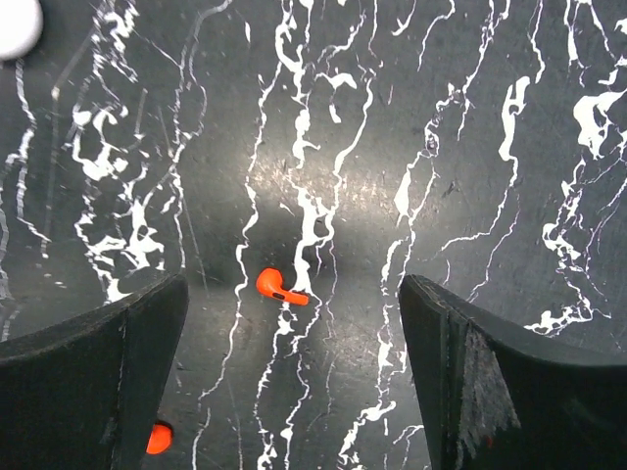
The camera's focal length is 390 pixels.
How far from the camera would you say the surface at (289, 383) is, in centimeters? I'd say 24.0 cm.
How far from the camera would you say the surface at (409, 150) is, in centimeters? I'd say 23.5 cm.
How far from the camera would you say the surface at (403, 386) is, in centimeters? I'd say 24.6 cm.
